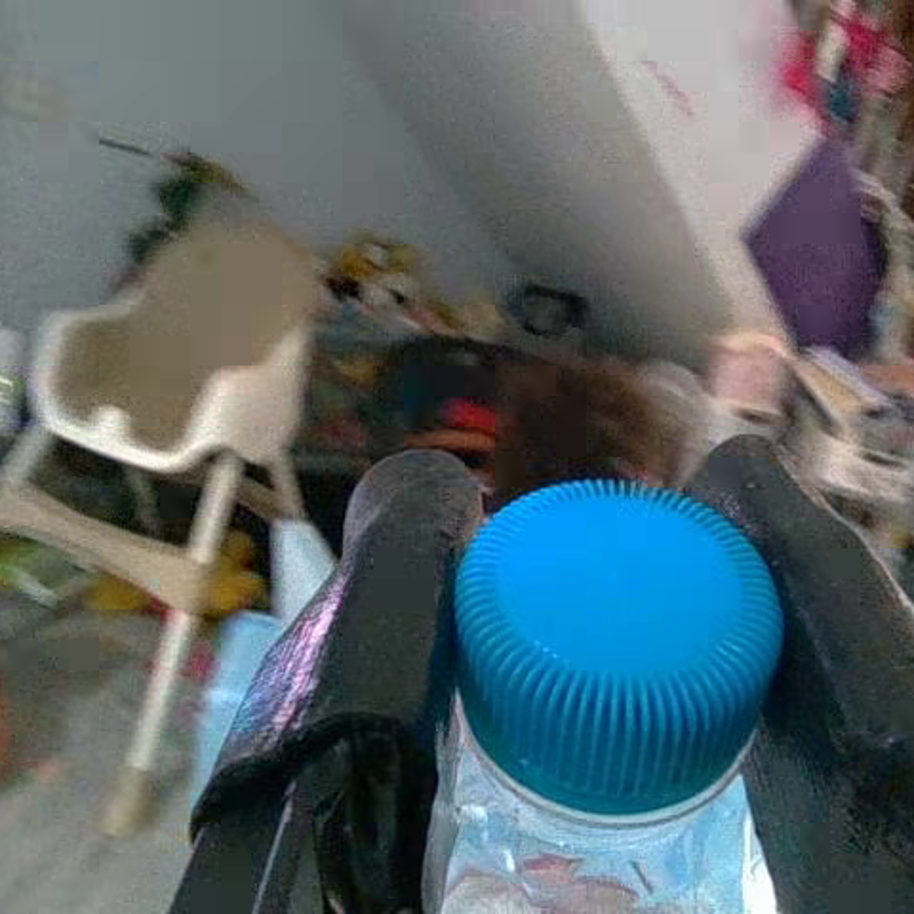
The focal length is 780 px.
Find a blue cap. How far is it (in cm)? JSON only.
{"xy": [621, 623], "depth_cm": 6.5}
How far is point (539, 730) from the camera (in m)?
0.063
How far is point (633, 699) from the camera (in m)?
0.061
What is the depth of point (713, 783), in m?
0.066
